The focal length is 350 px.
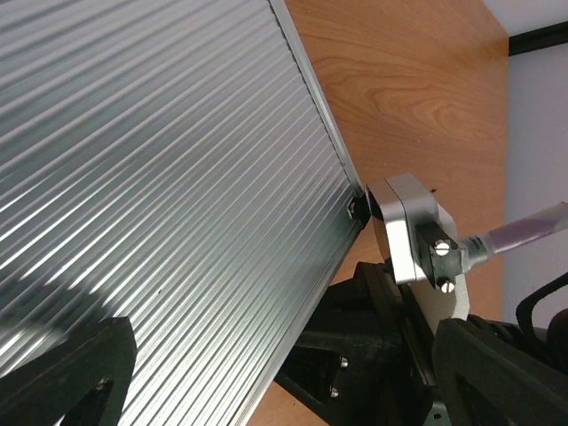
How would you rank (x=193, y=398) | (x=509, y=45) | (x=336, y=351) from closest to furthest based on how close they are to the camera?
(x=193, y=398) < (x=336, y=351) < (x=509, y=45)

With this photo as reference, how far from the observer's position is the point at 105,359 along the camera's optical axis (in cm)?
8.1

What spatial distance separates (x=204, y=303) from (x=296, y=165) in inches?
2.65

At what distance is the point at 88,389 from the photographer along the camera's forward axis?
0.245 feet

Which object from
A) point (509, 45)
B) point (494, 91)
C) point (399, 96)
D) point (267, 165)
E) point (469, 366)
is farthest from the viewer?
point (509, 45)

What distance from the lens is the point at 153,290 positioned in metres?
0.104

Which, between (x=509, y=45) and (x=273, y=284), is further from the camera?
(x=509, y=45)

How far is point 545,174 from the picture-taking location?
680mm

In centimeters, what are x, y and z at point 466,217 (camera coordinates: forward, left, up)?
(51.0, -27.4, -0.5)

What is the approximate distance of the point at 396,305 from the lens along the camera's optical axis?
17.6 cm

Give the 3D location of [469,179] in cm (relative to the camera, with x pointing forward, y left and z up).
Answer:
(50.8, -27.7, 5.2)

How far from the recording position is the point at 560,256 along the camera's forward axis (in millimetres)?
673

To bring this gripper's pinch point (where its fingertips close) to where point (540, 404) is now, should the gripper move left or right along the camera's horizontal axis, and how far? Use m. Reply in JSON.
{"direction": "right", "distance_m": 0.043}

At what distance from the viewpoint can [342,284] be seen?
0.644 ft

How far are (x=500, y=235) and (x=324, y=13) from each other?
0.200 m

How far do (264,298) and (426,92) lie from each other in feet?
1.141

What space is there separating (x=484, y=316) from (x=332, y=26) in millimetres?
577

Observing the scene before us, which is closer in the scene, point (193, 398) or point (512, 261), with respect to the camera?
point (193, 398)

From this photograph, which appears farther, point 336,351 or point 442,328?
point 336,351

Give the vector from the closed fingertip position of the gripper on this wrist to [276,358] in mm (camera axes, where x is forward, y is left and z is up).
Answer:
(45, 2, -24)

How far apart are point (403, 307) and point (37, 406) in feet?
0.516

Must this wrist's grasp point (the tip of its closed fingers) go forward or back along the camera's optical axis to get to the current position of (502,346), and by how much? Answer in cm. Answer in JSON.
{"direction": "back", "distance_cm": 2.2}

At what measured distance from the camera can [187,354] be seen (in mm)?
112

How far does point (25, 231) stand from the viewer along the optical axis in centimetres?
8.1

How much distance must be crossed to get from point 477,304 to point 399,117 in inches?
15.77

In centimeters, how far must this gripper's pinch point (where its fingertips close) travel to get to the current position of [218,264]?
3.7

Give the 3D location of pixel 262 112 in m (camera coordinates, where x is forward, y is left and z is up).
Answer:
(0.132, 0.007, 0.039)
